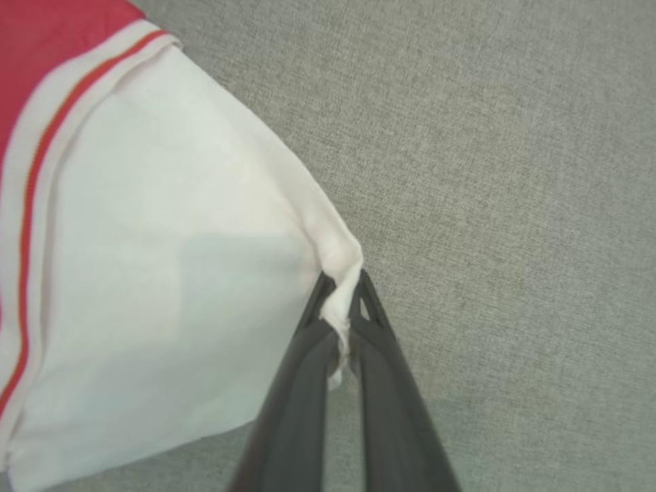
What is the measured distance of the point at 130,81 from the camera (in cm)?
11.1

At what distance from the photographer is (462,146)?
141 mm

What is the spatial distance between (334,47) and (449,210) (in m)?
0.081

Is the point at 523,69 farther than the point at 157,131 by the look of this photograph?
Yes

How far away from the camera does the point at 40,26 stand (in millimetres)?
106

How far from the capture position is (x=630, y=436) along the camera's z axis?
0.501ft

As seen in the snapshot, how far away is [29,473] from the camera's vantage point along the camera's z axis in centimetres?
10.1

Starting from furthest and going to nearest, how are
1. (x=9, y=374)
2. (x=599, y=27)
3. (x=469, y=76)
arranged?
1. (x=599, y=27)
2. (x=469, y=76)
3. (x=9, y=374)

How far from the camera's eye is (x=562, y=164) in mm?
152

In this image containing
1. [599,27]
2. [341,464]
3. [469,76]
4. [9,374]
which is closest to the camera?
[9,374]

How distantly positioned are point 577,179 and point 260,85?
14.8cm

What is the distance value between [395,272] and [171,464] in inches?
4.18

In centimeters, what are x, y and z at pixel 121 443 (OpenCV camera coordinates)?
(-6.9, 6.6, 10.9)

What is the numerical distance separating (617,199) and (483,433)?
12.8cm

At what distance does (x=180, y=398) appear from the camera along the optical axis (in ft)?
0.372

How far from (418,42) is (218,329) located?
0.465 ft

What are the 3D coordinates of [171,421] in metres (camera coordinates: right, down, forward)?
(-0.054, 0.060, 0.114)

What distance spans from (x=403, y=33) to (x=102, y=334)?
162 mm

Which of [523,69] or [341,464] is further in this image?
[523,69]

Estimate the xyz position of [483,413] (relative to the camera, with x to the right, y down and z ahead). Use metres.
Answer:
(0.064, 0.069, 0.136)

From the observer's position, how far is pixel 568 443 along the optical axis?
5.70 inches

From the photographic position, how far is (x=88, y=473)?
0.108m

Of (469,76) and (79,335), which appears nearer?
(79,335)
